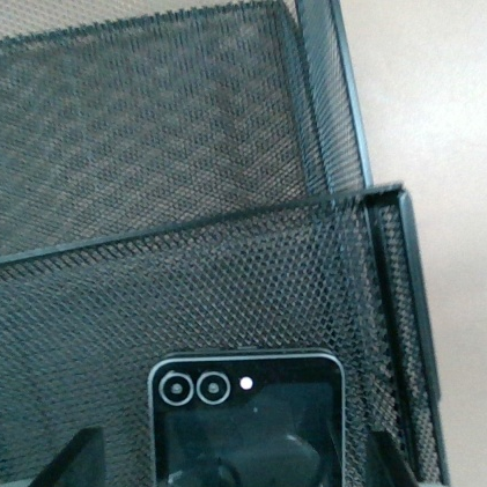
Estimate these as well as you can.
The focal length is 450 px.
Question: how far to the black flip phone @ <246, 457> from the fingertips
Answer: My estimate: 0.8 cm.

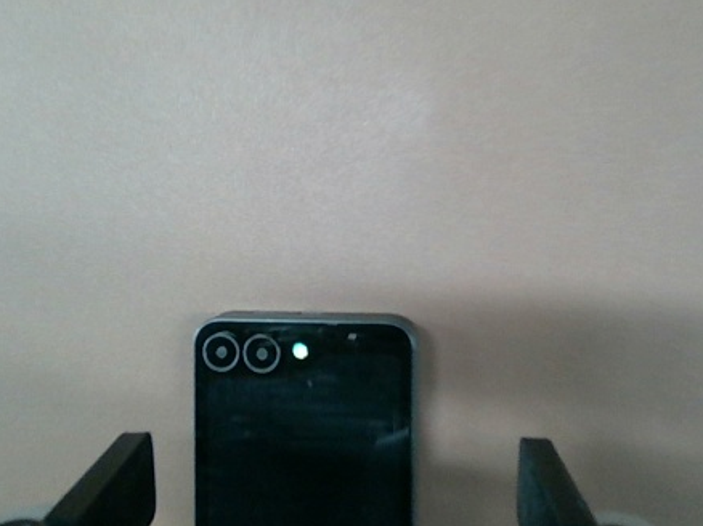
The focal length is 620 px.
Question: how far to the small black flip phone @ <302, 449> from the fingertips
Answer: My estimate: 3.5 cm.

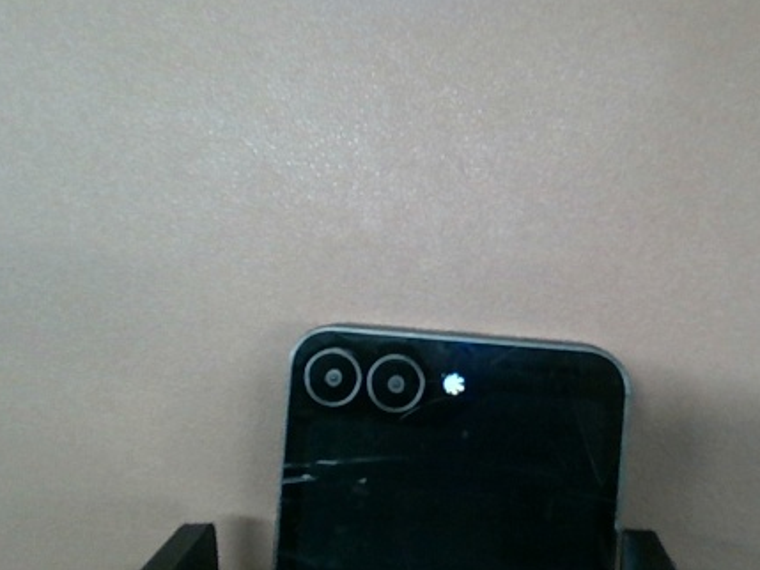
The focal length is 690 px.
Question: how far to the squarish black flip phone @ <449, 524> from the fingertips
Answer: My estimate: 2.5 cm.

